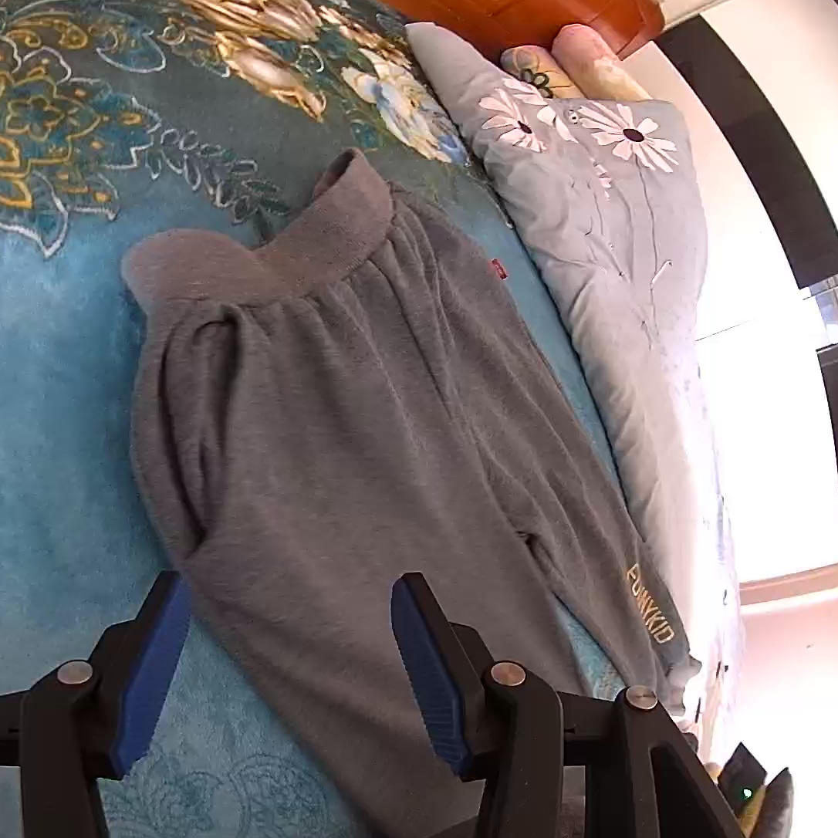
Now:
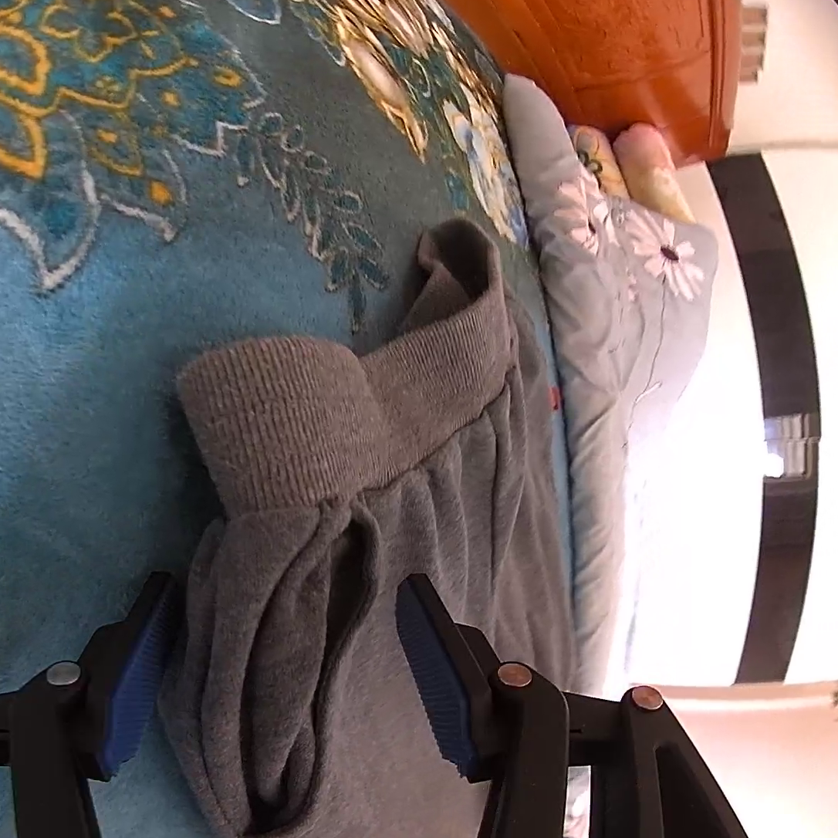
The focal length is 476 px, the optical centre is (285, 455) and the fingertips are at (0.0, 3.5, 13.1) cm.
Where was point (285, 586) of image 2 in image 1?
[173, 339]
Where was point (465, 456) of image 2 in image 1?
[363, 295]
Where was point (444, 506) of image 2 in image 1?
[340, 323]
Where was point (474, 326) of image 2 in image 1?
[332, 204]
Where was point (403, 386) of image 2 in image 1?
[290, 257]
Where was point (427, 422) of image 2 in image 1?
[312, 273]
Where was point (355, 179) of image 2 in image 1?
[249, 151]
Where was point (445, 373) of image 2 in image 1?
[323, 241]
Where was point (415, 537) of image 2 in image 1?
[305, 340]
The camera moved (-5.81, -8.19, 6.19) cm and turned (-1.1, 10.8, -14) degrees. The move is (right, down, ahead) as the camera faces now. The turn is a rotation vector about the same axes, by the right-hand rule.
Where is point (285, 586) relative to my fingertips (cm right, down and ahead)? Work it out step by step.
In image 1: (173, 339)
Lens distortion: small
Without the rotation = (173, 339) rotated by (1.1, -10.8, 14) degrees = (108, 286)
Shift in y = 286 - 586 = -300 px
Pixels from centre = 286 - 455 = -169 px
Depth = (focal length * move down - pixels from centre * move ahead) / shift = (476 * (-8.19) - (-169) * 6.19) / (-300) = (-3898.44 - (-1046.11)) / (-300) = -2852.33 / (-300) = 9.5 cm
Right of the camera = (x - centre x) * depth / focal length = (285 - 285) * 9.5 / 476 = 0.0 cm
Down from the camera = (y - centre y) * depth / focal length = (586 - 455) * 9.5 / 476 = 2.6 cm
Offset = (right, down, depth) - fingertips = (0.0, 2.6, 9.5) - (0.0, 3.5, 13.1) = (0.0, -0.9, -3.6) cm
Between the fingers? maybe
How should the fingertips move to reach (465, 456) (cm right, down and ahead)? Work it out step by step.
In image 1: (363, 295)
Lens distortion: small
Without the rotation = (363, 295) rotated by (1.1, -10.8, 14) degrees = (311, 301)
Shift in y = 301 - 456 = -155 px
Pixels from centre = 301 - 455 = -154 px
Depth = (focal length * move down - pixels from centre * move ahead) / shift = (476 * (-8.19) - (-154) * 6.19) / (-155) = (-3898.44 - (-953.26)) / (-155) = -2945.18 / (-155) = 19.0 cm
Right of the camera ≈ 7.5 cm
Down from the camera ≈ 0.0 cm
Offset = (right, down, depth) - fingertips = (7.5, 0.0, 19.0) - (0.0, 3.5, 13.1) = (7.5, -3.5, 5.9) cm
Between the fingers? no
